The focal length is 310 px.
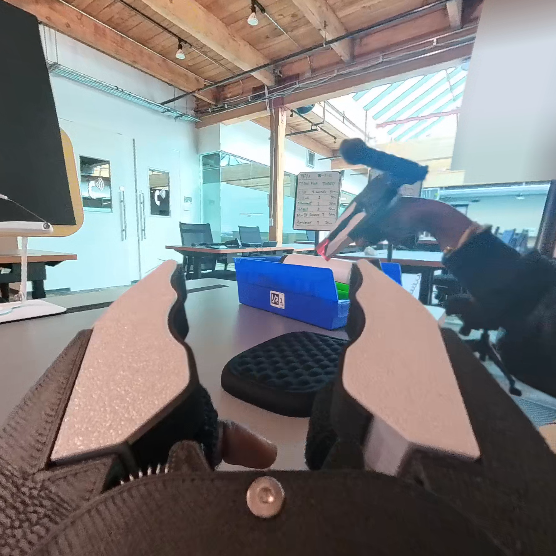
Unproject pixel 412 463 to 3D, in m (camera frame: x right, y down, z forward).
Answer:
(0.026, 0.036, 0.060)

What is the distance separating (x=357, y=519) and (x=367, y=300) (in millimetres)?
63

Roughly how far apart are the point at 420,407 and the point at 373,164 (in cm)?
43.2

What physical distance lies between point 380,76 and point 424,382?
16.461 feet

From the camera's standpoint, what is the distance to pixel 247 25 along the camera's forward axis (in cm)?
398.5

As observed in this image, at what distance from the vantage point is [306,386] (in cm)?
27.1

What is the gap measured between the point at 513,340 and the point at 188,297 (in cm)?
62.0

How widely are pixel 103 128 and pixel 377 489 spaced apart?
578.6cm

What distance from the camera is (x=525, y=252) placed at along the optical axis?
377 millimetres

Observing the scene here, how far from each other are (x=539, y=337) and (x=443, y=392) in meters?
0.365

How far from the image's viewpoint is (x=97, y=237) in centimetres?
471.3

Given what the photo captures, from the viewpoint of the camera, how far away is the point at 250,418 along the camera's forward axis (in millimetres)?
254

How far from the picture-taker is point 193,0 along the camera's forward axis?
3.531 m

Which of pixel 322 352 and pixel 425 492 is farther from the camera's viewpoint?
pixel 322 352

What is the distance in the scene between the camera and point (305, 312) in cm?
54.1

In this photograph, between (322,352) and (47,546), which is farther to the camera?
(322,352)

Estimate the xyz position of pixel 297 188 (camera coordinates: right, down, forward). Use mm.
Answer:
(109, -498, 1768)

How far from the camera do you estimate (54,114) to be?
618 mm

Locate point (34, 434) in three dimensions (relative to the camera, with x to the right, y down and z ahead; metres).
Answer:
(-0.049, 0.032, 0.060)

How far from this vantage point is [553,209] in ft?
1.781
